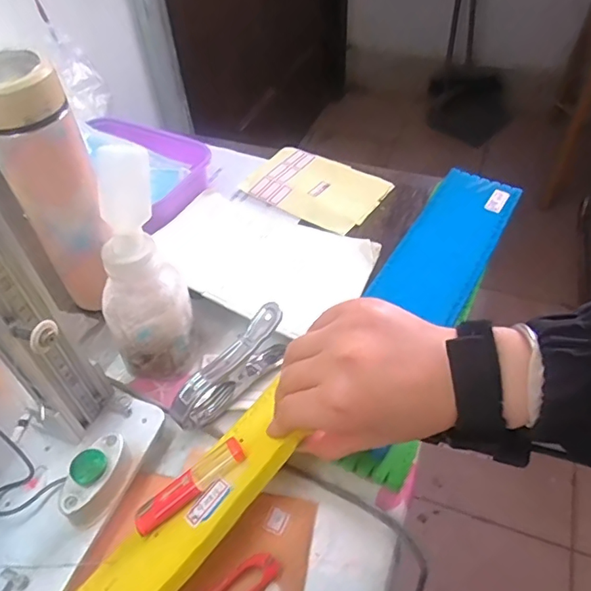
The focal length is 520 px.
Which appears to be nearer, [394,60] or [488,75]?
[488,75]

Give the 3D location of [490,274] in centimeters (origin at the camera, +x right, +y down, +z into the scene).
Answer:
(54.1, -5.7, 144.5)

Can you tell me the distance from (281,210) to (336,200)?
0.064m

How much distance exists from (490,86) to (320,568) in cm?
165.9

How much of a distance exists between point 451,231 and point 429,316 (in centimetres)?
10.4

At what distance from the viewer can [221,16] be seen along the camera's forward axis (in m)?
1.257

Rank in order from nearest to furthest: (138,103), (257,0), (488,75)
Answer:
(138,103) → (257,0) → (488,75)

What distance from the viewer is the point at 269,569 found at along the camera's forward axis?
1.115 ft

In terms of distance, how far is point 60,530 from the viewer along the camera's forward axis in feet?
1.173

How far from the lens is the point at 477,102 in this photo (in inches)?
66.31

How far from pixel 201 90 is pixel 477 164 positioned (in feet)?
3.508

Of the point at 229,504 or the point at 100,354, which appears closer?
the point at 229,504

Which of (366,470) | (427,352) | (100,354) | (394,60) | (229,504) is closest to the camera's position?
(427,352)

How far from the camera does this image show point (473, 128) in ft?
5.715

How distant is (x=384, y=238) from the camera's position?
552 mm

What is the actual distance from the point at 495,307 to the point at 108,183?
1.303 metres

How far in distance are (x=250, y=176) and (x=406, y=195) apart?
0.183 metres

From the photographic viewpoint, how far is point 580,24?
1.509 metres

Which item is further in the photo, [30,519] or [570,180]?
[570,180]

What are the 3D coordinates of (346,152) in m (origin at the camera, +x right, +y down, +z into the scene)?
(0.197, -0.554, 2.015)

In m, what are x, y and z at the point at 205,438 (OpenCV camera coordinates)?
(-0.072, 0.114, 0.414)

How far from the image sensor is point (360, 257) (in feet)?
1.735

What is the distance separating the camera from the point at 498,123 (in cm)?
171.5
